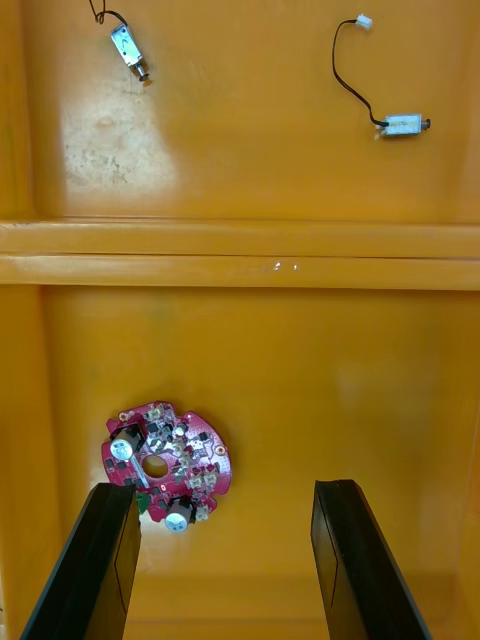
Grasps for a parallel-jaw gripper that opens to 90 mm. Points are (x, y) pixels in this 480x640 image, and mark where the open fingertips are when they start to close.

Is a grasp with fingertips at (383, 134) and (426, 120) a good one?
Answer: No

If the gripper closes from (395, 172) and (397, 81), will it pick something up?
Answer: Yes

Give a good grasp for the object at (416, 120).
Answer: [[404, 154], [405, 99]]

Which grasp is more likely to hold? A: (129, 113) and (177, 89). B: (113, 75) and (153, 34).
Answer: B

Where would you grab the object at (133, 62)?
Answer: [[107, 69], [155, 43]]

